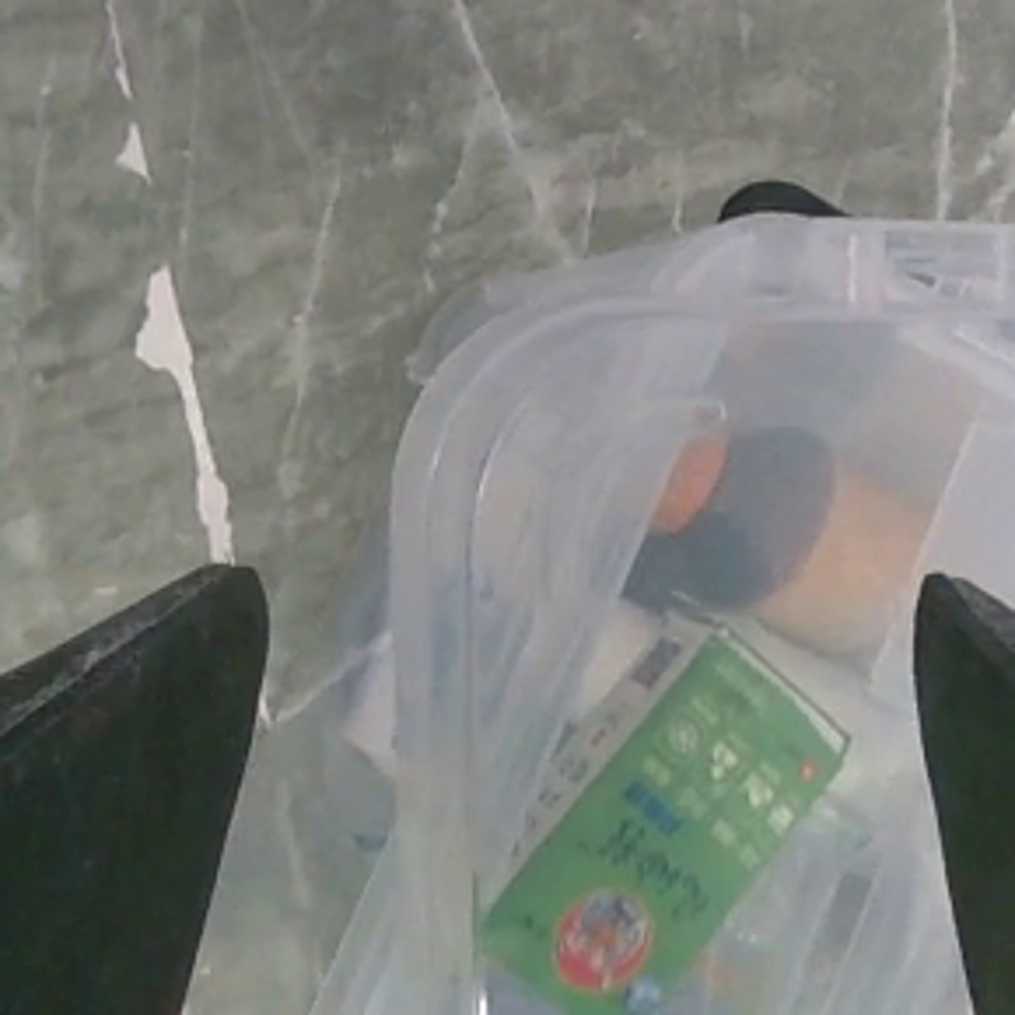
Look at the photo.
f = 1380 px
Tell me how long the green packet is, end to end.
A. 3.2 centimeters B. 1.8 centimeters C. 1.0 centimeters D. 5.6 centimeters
D. 5.6 centimeters
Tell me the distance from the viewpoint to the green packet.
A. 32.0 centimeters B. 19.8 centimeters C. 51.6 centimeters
B. 19.8 centimeters
